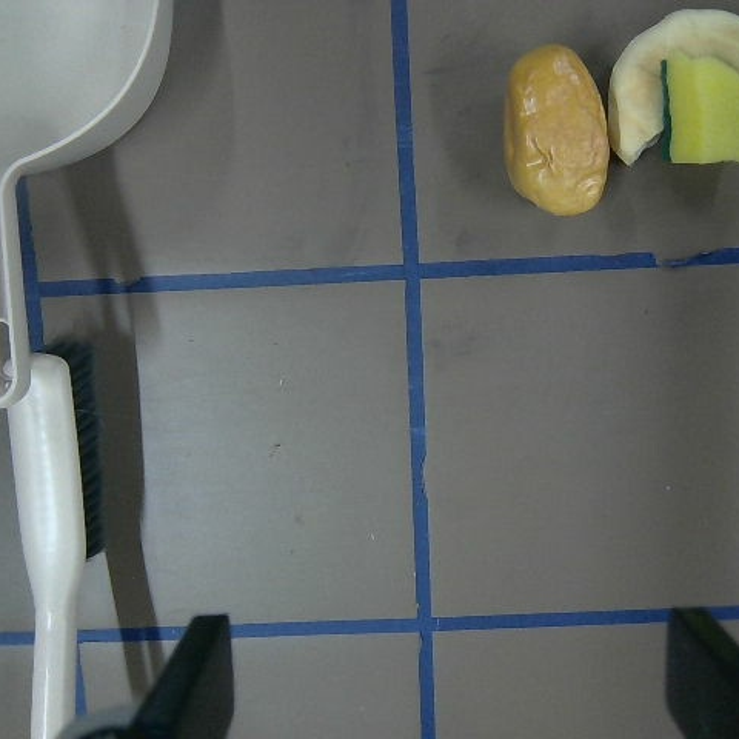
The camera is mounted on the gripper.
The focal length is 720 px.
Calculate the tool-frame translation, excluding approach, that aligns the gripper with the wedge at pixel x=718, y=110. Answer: right 16.3 cm, up 17.6 cm
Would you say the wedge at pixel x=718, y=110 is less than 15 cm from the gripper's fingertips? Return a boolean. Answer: false
